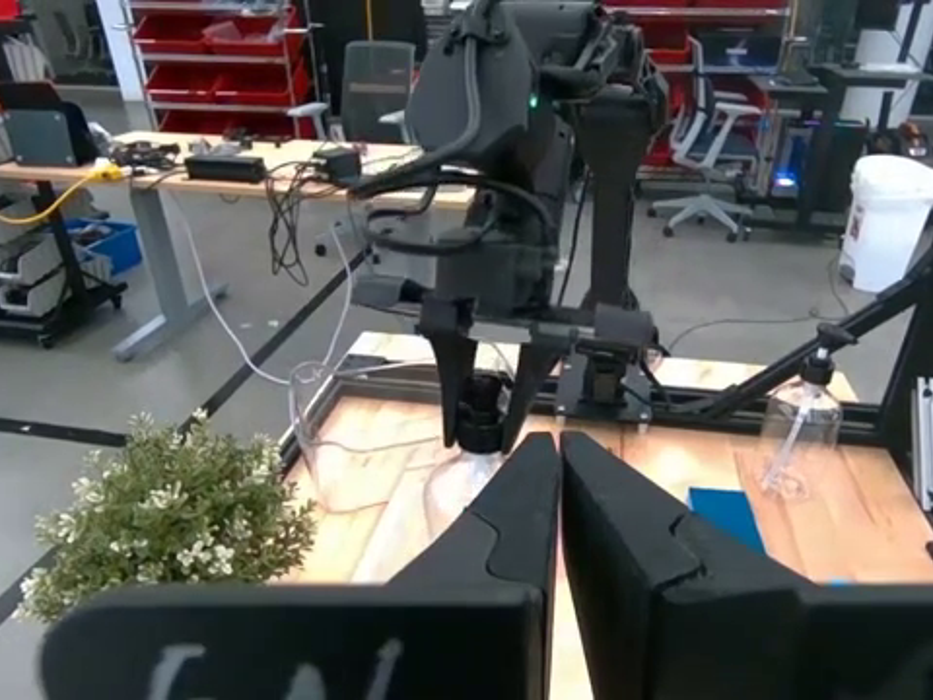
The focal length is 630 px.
Query: Does the white waste bin located at 900,185 fall inside the left half of the frame? Answer in JSON.
Result: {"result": "no"}
Query: If a spotlight crossed the photo starting at the right edge, would it light the bottle located at 801,424 after or before lighting the centre? Answer in JSON.
Result: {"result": "before"}
